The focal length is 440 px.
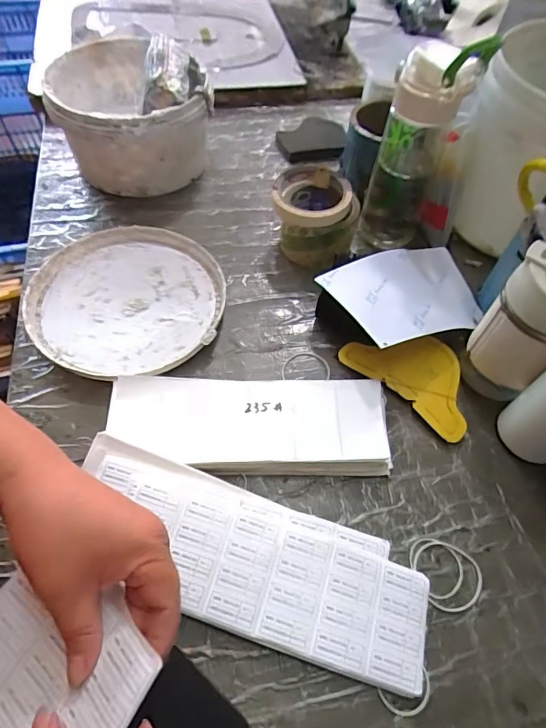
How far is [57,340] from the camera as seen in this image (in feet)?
1.55

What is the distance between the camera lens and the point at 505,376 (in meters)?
0.43

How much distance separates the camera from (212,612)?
34.1cm

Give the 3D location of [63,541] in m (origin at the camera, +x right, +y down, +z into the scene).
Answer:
(-0.115, 0.097, 0.242)

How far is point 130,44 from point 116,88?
6.2 cm

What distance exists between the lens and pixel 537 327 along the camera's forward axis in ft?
1.23

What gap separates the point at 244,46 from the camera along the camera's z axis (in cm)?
77.2

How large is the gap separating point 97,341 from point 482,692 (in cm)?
46.2

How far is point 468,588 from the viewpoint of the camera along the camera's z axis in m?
0.37

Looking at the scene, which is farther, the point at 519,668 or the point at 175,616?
the point at 519,668

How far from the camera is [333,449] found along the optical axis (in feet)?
1.32

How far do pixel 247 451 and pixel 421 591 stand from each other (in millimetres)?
183

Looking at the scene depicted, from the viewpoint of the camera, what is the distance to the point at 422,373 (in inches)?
18.31

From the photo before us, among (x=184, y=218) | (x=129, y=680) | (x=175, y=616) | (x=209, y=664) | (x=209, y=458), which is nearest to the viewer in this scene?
(x=129, y=680)

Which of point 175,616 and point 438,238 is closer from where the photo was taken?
point 175,616

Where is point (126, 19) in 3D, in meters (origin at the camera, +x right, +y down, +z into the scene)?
(-0.279, -0.656, 0.844)

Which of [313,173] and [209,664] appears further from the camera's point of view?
[313,173]

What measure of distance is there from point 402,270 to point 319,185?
0.15m

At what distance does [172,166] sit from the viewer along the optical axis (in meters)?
0.59

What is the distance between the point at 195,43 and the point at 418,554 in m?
0.88

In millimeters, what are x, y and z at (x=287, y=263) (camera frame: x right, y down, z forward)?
(18, -128, 563)

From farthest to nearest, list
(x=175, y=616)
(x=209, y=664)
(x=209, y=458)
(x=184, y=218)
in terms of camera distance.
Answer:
1. (x=184, y=218)
2. (x=209, y=458)
3. (x=209, y=664)
4. (x=175, y=616)

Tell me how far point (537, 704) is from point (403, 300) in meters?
0.35
